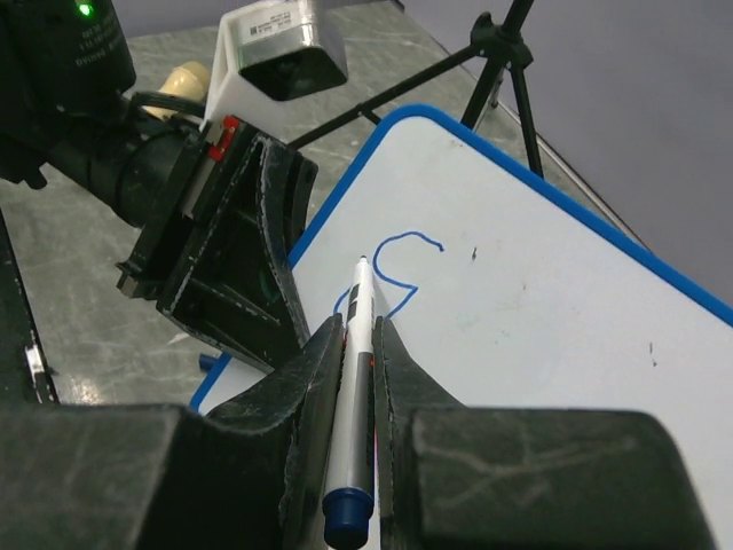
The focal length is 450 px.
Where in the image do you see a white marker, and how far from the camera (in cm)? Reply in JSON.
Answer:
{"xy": [361, 345], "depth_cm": 13.2}

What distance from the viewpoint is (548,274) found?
0.676 feet

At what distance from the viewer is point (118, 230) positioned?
1.675 ft

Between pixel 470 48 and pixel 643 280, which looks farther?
pixel 470 48

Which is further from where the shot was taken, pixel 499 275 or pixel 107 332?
pixel 107 332

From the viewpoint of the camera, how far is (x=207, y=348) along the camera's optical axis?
1.508 ft

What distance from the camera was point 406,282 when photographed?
220 mm

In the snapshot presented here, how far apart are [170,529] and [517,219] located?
19.9 centimetres

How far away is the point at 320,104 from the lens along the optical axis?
68.6 centimetres

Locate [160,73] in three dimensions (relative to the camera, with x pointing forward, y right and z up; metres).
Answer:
(0.658, -0.316, 0.294)

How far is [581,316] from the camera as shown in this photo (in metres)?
0.20

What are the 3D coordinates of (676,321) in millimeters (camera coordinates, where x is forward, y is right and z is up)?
(193, 130, -21)

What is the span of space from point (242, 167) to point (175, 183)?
30mm

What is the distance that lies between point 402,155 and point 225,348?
0.426ft

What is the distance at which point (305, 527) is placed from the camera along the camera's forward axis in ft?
0.25

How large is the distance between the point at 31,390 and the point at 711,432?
50.9 cm

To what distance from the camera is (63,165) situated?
0.23 meters
